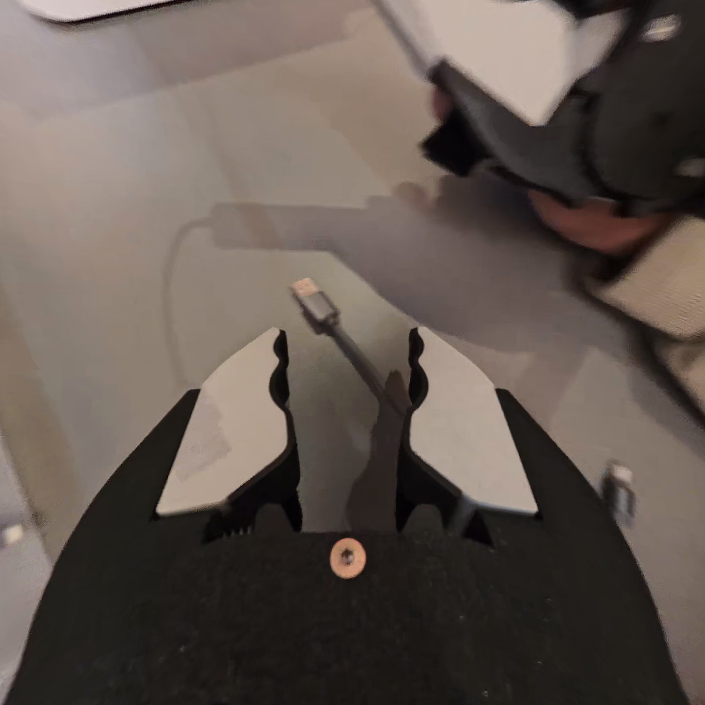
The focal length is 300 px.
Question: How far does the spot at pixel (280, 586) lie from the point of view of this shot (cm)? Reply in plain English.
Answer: The spot at pixel (280, 586) is at a depth of 4.6 centimeters.

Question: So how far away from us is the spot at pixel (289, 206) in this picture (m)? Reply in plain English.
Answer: The spot at pixel (289, 206) sits 0.186 meters from the camera.

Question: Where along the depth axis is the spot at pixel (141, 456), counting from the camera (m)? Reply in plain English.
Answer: The spot at pixel (141, 456) appears at a camera distance of 0.070 meters.

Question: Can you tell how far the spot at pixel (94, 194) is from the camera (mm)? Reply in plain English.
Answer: The range from the camera to the spot at pixel (94, 194) is 174 millimeters.

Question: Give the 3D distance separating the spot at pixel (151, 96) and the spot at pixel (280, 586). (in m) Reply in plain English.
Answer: distance from the spot at pixel (151, 96) to the spot at pixel (280, 586) is roughly 0.275 meters

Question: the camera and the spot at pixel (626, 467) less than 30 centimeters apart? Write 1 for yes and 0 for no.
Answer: 1

